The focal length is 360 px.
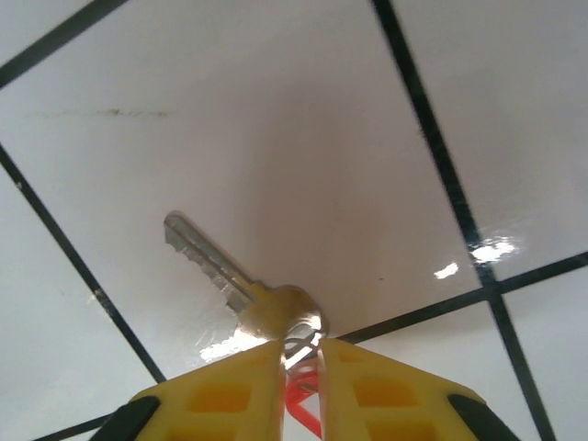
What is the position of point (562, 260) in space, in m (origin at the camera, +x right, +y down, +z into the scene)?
(0.065, 0.009, 0.087)

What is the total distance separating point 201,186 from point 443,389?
0.07 meters

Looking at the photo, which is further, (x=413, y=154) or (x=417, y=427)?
(x=413, y=154)

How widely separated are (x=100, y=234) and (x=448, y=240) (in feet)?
0.30

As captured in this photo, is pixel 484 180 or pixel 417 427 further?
pixel 484 180

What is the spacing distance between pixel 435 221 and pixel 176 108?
6.7cm

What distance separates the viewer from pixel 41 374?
0.12m

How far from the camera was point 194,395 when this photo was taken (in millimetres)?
68

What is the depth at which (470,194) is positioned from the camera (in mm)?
84

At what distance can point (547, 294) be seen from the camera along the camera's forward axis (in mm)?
90

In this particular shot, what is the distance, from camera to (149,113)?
87 millimetres

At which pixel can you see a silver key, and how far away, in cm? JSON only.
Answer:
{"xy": [230, 271], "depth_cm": 9.8}

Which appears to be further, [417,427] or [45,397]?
[45,397]

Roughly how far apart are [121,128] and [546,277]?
0.364 feet

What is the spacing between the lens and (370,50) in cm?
7.7

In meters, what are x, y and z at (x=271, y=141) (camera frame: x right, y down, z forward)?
(-0.005, -0.019, 0.086)

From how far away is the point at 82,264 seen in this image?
0.10 m

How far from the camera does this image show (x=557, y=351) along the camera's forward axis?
0.311 ft
